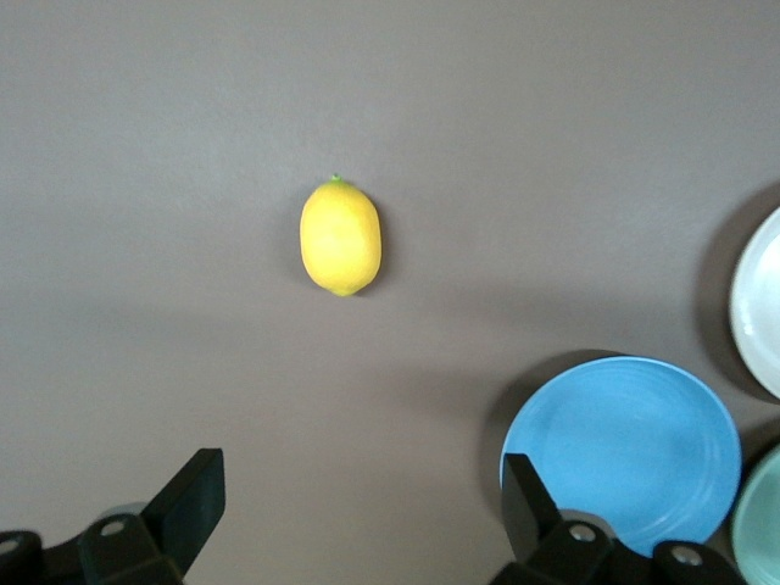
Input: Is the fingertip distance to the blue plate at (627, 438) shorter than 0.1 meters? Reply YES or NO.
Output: NO
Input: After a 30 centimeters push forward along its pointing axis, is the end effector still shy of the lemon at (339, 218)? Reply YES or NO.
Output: NO
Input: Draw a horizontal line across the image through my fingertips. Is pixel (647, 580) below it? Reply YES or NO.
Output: YES
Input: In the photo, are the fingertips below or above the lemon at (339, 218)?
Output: below
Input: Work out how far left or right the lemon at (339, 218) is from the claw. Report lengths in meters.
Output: left: 0.029
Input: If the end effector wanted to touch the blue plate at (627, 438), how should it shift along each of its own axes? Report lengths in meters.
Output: right: 0.211 / down: 0.080 / forward: 0.235
